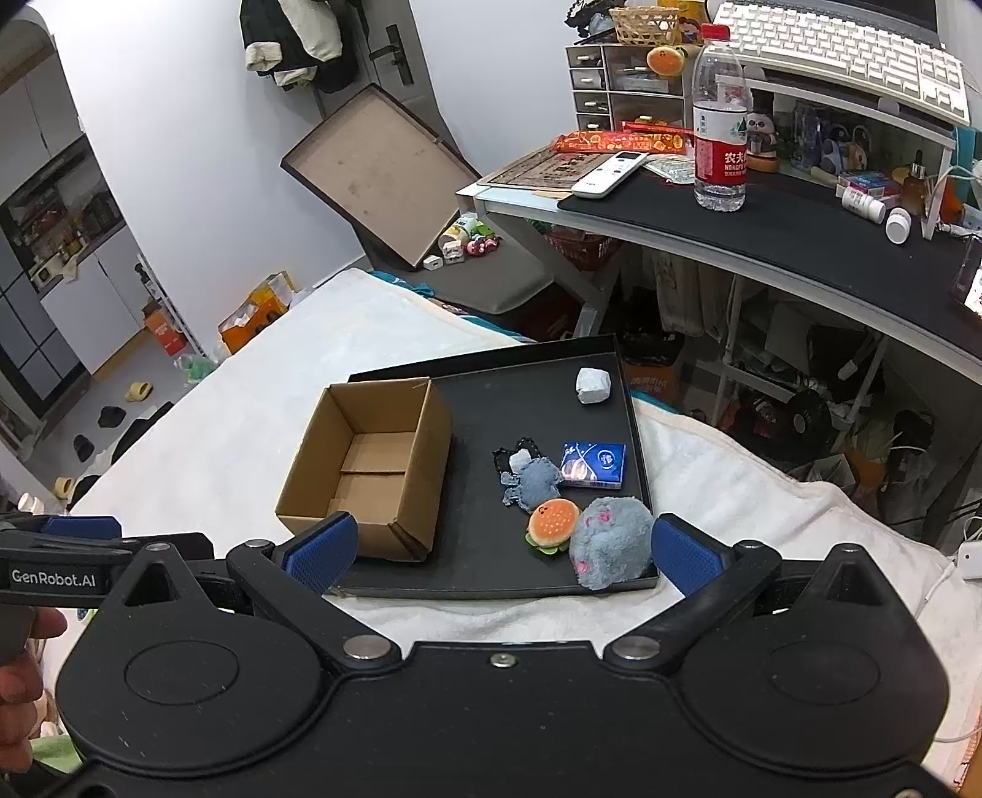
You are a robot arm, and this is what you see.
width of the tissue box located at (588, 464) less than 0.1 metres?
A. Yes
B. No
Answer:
A
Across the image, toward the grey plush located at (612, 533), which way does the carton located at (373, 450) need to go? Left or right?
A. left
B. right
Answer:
B
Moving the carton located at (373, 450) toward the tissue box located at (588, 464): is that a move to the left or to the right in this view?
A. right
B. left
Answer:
A
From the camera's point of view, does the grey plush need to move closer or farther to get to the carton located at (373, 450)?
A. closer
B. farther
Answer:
B
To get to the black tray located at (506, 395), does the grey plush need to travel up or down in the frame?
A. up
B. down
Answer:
A
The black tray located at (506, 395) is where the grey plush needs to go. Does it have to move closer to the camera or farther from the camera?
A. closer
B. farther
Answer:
B
